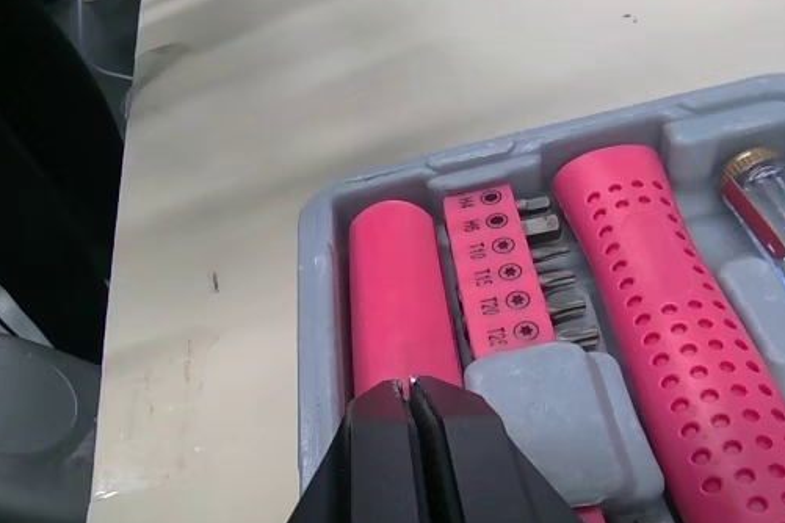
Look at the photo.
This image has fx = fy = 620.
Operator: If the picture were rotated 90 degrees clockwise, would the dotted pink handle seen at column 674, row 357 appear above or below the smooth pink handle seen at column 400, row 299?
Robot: below
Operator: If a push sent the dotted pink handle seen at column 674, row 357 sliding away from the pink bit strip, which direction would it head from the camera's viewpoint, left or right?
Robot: right
